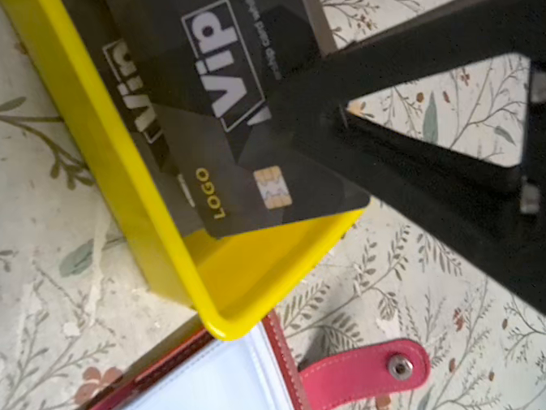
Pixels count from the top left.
[request] Depth estimate for the spot at (140, 66), please. Give it in cm. Answer in JSON.
[reply] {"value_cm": 16.3}
[request] What's the distance from my viewpoint to the spot at (64, 192) in cm? Answer in JSON.
[reply] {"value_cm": 17.6}
[request] How far back from the lens is the spot at (458, 342) in cm? Answer in JSON.
[reply] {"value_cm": 31.9}
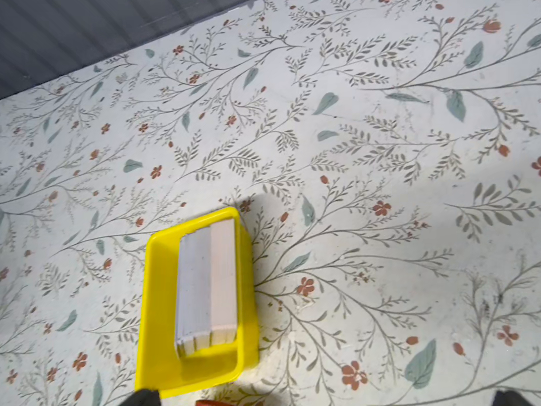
[request] Depth estimate for the spot at (284, 211), please. Give it in cm. Answer in JSON.
[reply] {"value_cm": 32.7}
[request] What's the distance from my viewpoint to the spot at (481, 56) in cm? Answer in JSON.
[reply] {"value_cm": 29.3}
[request] How far back from the lens is the spot at (436, 369) in cm? Answer in JSON.
[reply] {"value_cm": 21.4}
